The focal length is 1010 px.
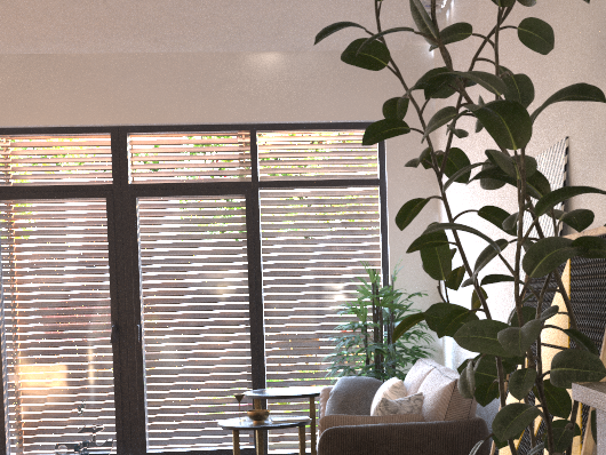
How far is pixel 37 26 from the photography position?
781 cm

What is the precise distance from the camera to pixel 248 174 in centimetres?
904

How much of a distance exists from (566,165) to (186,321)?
537 centimetres

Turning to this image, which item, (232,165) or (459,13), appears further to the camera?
(232,165)

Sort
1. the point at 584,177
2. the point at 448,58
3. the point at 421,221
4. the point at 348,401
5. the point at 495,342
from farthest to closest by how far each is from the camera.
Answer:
the point at 421,221 > the point at 348,401 > the point at 584,177 > the point at 448,58 > the point at 495,342

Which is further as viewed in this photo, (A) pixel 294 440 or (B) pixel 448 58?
(A) pixel 294 440

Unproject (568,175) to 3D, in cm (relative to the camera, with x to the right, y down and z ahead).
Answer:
(110, -22, 414)

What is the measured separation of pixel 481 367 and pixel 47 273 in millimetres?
6481

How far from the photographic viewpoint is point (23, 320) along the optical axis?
8.99 meters

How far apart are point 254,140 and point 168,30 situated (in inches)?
55.5

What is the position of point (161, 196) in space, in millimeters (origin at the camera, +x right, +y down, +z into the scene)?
(-1202, -258, 8955)

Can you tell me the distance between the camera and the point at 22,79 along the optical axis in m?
8.95

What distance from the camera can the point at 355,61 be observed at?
10.9 ft

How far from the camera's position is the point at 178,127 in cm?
900

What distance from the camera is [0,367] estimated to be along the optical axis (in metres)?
8.88

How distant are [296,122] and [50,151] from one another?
2.12m

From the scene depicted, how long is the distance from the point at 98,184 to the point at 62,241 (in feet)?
1.93

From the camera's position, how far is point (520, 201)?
92.5 inches

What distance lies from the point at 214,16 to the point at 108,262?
8.37ft

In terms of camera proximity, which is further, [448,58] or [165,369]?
[165,369]

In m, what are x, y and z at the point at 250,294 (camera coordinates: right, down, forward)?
(-0.45, 0.58, 8.88)

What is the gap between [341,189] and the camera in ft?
29.6

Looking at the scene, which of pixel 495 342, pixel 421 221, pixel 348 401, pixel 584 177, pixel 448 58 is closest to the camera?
pixel 495 342
